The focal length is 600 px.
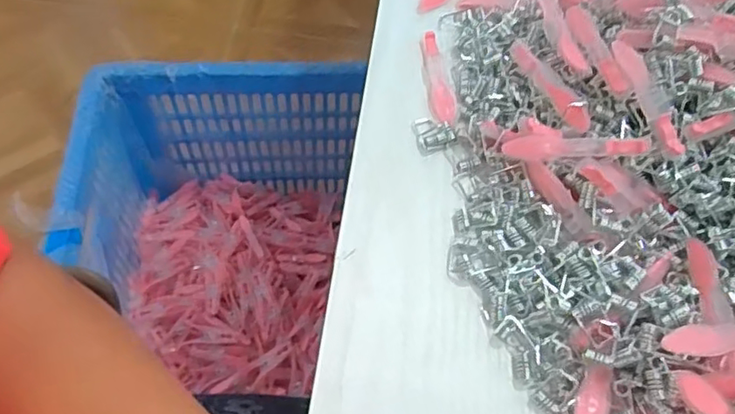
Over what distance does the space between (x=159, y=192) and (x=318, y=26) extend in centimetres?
65.1

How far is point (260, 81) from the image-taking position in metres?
0.867

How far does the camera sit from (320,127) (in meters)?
0.974

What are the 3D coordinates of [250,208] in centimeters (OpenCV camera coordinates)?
(-20.2, 0.2, 104.2)

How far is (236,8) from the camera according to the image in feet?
5.000

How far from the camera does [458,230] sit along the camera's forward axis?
347mm

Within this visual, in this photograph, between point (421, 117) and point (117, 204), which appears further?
point (117, 204)

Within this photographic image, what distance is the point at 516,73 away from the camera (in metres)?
0.394

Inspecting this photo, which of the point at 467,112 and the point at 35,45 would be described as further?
the point at 35,45

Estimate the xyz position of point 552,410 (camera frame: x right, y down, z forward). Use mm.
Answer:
(91, 101, 296)

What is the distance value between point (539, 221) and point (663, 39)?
0.453ft

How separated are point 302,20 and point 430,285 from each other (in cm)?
128.7

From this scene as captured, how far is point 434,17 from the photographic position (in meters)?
0.445

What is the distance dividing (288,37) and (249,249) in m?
0.729

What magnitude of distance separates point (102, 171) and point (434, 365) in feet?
2.155

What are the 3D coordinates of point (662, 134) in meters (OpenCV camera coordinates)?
(0.169, -0.041, 0.342)

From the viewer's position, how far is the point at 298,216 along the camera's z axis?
105.9 cm

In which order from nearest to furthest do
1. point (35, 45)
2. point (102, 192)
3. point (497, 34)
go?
point (497, 34), point (102, 192), point (35, 45)

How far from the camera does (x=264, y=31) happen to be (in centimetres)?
149.9

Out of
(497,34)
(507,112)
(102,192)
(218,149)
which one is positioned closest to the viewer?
(507,112)

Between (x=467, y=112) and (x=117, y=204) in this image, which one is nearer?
(x=467, y=112)

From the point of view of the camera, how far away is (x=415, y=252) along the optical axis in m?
0.343

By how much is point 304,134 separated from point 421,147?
0.628m
